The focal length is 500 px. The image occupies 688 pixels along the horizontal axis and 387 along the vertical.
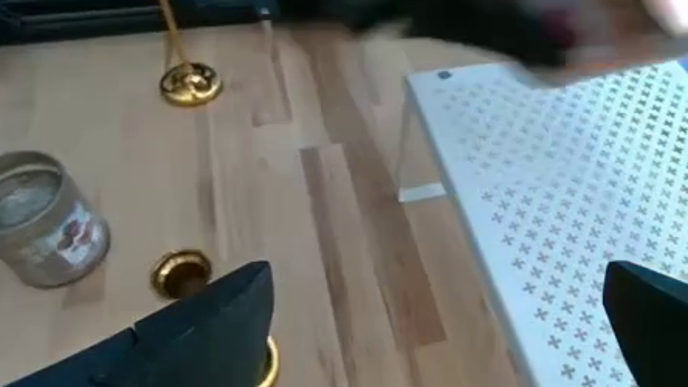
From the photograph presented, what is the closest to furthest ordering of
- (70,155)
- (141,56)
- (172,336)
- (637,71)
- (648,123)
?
(172,336)
(648,123)
(637,71)
(70,155)
(141,56)

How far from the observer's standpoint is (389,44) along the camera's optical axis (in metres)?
0.633

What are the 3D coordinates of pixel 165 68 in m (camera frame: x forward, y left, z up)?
(0.604, 0.203, 0.144)

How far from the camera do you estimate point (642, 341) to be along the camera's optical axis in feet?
0.286

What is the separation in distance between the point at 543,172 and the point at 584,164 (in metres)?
0.032

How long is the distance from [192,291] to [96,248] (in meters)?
0.208

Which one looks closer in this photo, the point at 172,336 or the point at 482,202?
the point at 172,336

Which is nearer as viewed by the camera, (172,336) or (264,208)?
(172,336)

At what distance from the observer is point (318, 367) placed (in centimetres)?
40.2

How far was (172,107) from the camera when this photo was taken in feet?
1.862

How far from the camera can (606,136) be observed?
0.337 m

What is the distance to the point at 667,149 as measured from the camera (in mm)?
330

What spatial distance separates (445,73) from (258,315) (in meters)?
0.312

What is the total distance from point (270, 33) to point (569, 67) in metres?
0.496

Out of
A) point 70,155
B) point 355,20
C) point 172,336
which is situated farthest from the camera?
point 70,155

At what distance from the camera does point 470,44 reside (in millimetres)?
228

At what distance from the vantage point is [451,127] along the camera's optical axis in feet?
1.125

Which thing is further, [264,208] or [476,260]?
[264,208]

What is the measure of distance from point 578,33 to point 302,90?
0.418 meters

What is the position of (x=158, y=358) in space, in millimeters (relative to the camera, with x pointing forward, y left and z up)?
(68, 24, -21)

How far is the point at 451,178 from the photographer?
31.7 cm

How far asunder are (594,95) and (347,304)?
0.261 meters

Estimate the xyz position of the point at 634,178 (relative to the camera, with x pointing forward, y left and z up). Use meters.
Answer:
(0.315, -0.194, 0.010)
